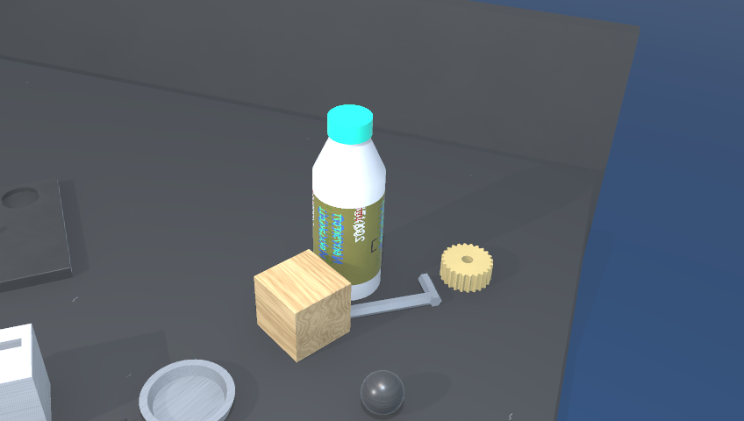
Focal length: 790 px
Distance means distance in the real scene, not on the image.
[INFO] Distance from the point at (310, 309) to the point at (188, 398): 9.5 centimetres
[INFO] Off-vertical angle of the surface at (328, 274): 90°
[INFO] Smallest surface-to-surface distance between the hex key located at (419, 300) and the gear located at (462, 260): 1.0 centimetres
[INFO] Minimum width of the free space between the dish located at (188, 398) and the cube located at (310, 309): 4.4 centimetres
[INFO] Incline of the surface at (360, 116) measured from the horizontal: 0°
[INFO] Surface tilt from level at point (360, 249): 90°
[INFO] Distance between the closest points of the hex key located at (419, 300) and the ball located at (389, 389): 6.7 centimetres
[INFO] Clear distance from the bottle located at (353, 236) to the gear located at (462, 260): 4.6 centimetres
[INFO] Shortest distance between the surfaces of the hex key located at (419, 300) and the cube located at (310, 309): 0.7 centimetres
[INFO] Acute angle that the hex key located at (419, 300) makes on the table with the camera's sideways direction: 16°
